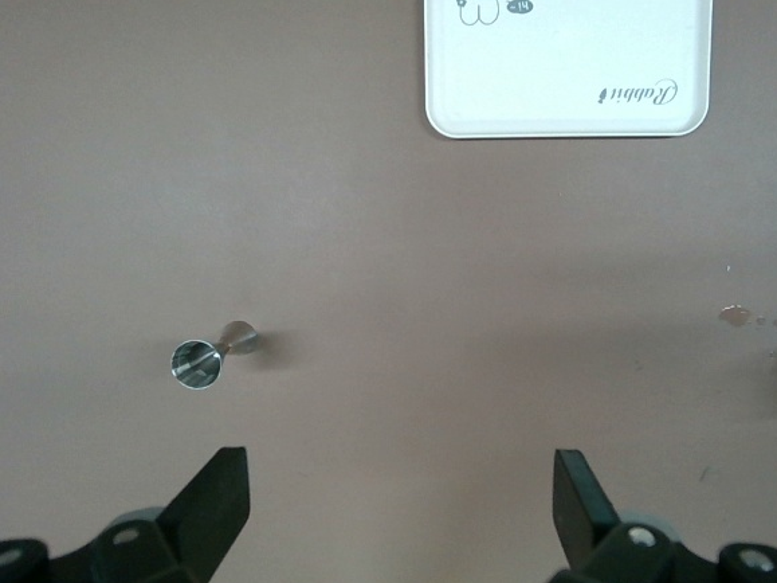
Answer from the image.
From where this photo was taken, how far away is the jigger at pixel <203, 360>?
around 49.6 centimetres
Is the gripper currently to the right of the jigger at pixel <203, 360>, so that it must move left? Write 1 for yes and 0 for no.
1
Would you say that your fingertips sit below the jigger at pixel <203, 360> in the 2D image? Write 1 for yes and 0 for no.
1
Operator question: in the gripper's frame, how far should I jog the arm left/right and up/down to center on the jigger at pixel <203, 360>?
21.1 centimetres to the left; 4.0 centimetres down
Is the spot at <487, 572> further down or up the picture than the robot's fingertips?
down
